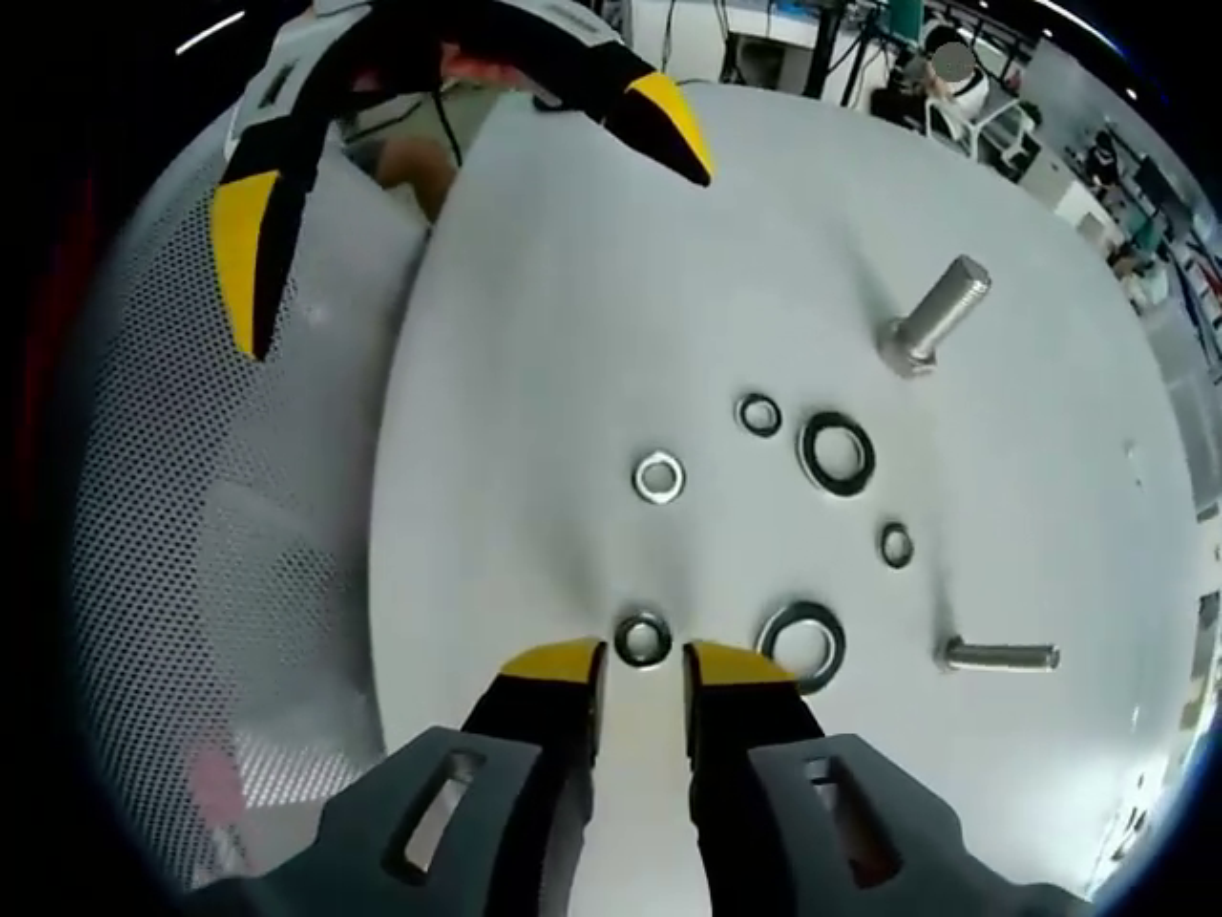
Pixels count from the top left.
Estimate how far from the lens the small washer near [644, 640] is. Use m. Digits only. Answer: 0.127
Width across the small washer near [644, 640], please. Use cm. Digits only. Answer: 1.9
